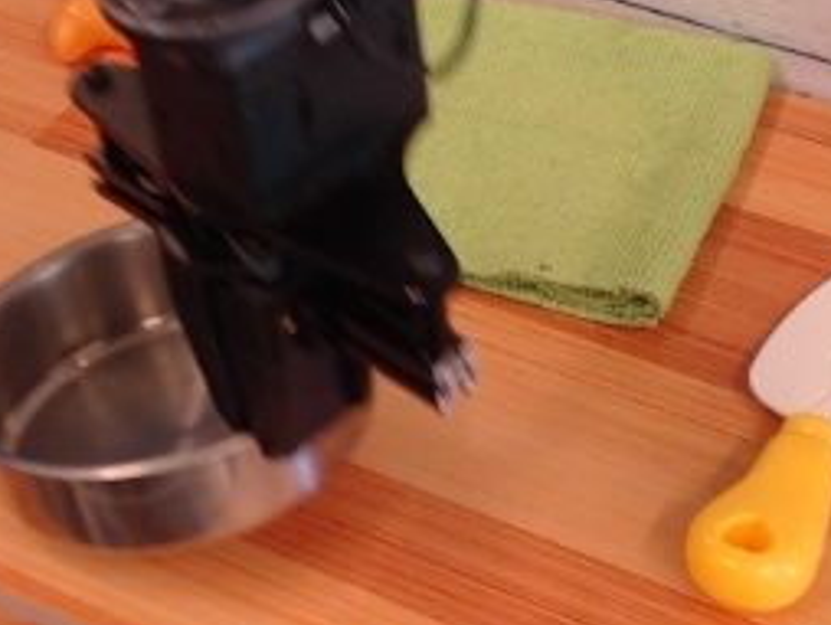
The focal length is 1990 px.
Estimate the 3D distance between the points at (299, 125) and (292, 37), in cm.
1.8
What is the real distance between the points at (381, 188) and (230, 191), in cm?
2.7
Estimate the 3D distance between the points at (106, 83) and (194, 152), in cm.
4.6
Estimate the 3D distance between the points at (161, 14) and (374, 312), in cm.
6.9
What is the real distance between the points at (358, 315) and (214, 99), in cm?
4.8
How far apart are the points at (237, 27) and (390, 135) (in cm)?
5.1
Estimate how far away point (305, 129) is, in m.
0.356
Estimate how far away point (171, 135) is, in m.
0.360
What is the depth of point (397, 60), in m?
0.366
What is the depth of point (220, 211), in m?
0.360
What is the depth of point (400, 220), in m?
0.352
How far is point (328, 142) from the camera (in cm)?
36.2
